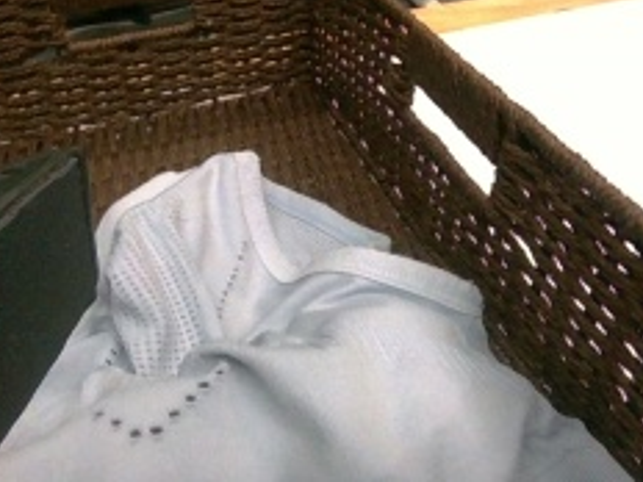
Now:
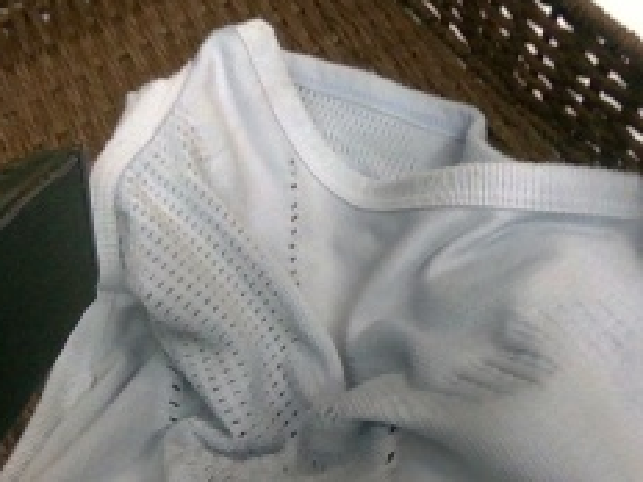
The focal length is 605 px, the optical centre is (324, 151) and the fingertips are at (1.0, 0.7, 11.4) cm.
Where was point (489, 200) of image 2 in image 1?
[352, 269]
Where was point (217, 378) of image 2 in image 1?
[140, 339]
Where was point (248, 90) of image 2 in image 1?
[229, 191]
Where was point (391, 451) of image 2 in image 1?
[221, 369]
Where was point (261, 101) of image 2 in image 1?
[236, 200]
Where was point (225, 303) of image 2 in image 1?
[162, 297]
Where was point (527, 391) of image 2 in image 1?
[314, 351]
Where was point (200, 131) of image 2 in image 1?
[186, 203]
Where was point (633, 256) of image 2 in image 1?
[449, 329]
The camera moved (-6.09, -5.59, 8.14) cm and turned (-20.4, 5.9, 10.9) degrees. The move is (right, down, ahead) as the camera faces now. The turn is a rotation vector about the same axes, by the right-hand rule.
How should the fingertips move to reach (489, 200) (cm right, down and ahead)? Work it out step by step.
In image 1: (352, 269)
Lens distortion: small
With the camera's turn undone = (352, 269) rotated by (20.4, -5.9, -10.9) degrees = (290, 51)
Disparity in x = 290 - 489 = -199 px
Pixels from centre = 290 - 324 = -34 px
Depth = (focal length * move right - pixels from centre * move ahead) / disparity = (605 * (-6.09) - (-34) * 8.14) / (-199) = (-3684.45 - (-276.76)) / (-199) = -3407.69 / (-199) = 17.1 cm
Right of the camera = (x - centre x) * depth / focal length = (489 - 324) * 17.1 / 605 = 4.7 cm
Down from the camera = (y - centre y) * depth / focal length = (200 - 151) * 17.1 / 605 = 1.4 cm
From the fingertips = (right, down, depth) - fingertips = (4.7, 1.4, 17.1) - (1.0, 0.7, 11.4) = (3.7, 0.7, 5.7) cm
Is that point where the fingertips would close? no
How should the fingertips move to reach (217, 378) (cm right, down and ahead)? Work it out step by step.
In image 1: (140, 339)
Lens distortion: small
With the camera's turn undone = (140, 339) rotated by (20.4, -5.9, -10.9) degrees = (100, 158)
Disparity in y = 158 - 378 = -220 px
Pixels from centre = 158 - 151 = 7 px
Depth = (focal length * move down - pixels from centre * move ahead) / disparity = (605 * (-5.59) - 7 * 8.14) / (-220) = (-3381.95 - 56.98) / (-220) = -3438.93 / (-220) = 15.6 cm
Right of the camera = (x - centre x) * depth / focal length = (217 - 324) * 15.6 / 605 = -2.8 cm
Down from the camera = (y - centre y) * depth / focal length = (378 - 151) * 15.6 / 605 = 5.9 cm
From the fingertips = (right, down, depth) - fingertips = (-2.8, 5.9, 15.6) - (1.0, 0.7, 11.4) = (-3.8, 5.2, 4.2) cm
Is that point where the fingertips would close? no
